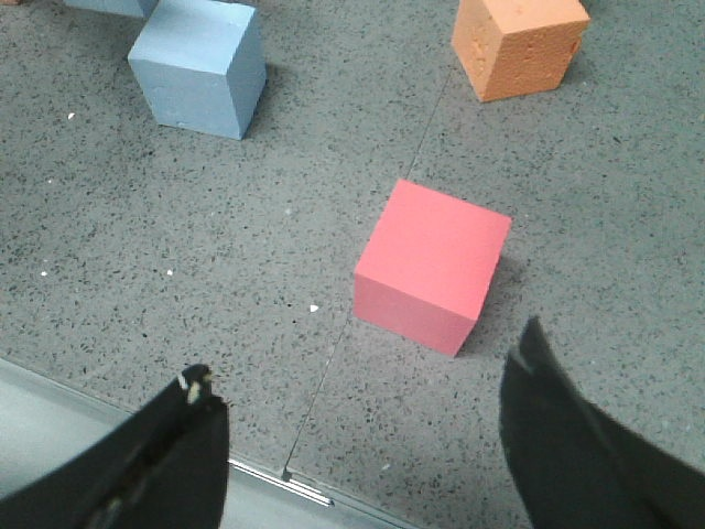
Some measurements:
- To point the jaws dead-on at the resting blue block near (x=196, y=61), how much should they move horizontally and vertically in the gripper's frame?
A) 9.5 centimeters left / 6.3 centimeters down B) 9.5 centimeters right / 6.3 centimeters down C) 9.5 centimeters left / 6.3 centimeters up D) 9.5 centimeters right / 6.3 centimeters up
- C
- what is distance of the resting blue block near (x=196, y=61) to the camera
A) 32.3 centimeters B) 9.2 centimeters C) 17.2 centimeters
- A
